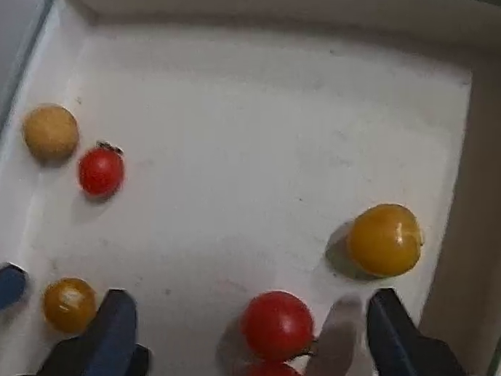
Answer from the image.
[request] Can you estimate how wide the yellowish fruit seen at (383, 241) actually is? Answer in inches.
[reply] 0.9 inches
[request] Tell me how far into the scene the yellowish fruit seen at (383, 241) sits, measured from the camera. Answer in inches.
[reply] 4.7 inches
